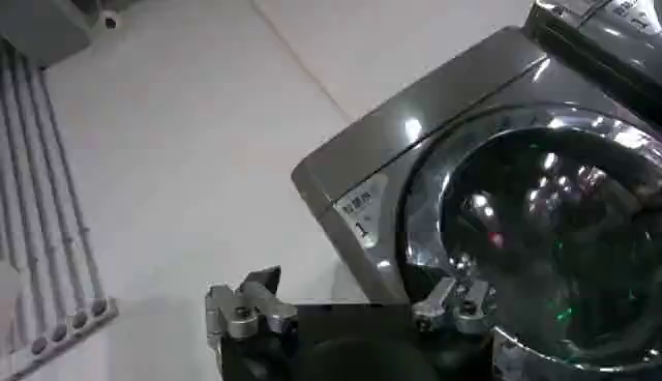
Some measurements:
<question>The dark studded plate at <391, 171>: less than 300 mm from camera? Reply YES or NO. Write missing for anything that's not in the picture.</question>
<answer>missing</answer>
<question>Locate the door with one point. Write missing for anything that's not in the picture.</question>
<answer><538, 207></answer>
